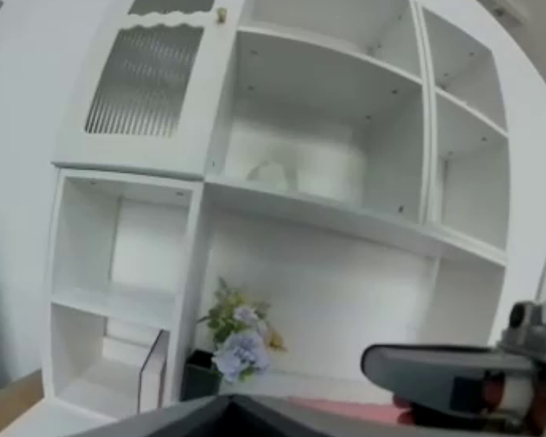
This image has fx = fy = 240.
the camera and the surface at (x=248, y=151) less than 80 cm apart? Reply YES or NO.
YES
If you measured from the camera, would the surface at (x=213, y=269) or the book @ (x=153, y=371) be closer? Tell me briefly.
The book @ (x=153, y=371) is in front.
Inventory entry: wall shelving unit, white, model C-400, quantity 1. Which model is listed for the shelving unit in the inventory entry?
The shelving unit is listed as model C-400.
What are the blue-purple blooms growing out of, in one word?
Pot
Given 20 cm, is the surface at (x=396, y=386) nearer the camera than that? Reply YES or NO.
YES
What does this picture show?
It shows a mostly empty white shelving unit with a pot of flowers in it, seen from behind a gripper.
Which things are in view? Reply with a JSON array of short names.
["white shelving unit", "cabinet door with ribbed glass", "artificial-looking flowers", "dark pot", "thin upright book-like object", "pink flat item", "gripper"]
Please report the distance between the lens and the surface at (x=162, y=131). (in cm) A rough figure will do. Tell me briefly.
38 cm from the camera.
